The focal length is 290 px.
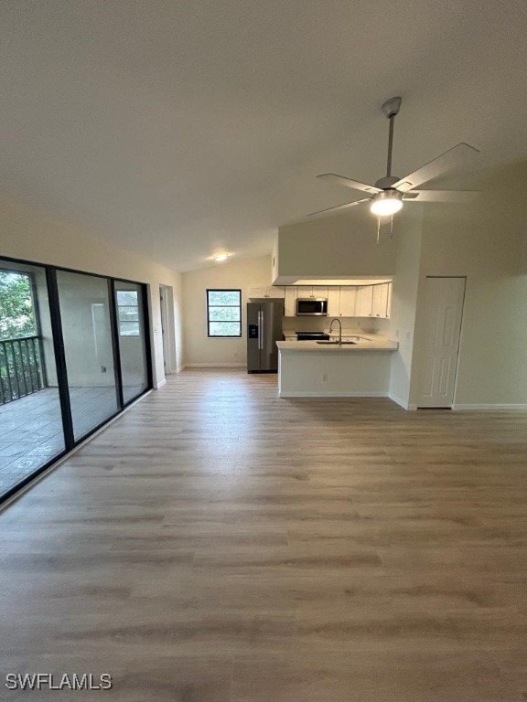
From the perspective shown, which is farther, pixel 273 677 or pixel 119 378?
pixel 119 378

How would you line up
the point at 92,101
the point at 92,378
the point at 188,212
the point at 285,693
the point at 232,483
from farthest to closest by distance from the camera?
the point at 92,378
the point at 188,212
the point at 232,483
the point at 92,101
the point at 285,693

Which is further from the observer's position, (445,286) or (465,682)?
(445,286)

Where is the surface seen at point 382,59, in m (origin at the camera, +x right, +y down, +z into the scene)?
(0.64, -1.56, 1.55)

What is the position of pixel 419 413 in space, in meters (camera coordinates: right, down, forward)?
(2.30, 0.92, 4.28)

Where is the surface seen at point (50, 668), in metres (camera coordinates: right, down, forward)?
(-0.92, 1.37, 1.25)

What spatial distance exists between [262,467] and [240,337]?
4.97m

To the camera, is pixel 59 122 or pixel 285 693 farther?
pixel 59 122

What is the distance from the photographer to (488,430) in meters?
3.71

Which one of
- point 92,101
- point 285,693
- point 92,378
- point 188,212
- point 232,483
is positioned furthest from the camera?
point 92,378

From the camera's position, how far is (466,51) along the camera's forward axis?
64.1 inches

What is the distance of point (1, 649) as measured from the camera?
51.8 inches

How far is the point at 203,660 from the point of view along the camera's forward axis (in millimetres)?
1283

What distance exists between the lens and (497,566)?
1.76 meters

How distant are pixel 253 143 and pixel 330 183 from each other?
1315 millimetres

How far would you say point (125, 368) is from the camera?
15.5ft

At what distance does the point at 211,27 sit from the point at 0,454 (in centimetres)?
364

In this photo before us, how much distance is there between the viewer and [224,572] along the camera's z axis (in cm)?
170

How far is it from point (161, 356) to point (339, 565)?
16.7ft

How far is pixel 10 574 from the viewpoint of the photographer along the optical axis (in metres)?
1.69

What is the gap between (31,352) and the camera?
331 centimetres

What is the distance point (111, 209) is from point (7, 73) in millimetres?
1634

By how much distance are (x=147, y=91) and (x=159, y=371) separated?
16.3 ft
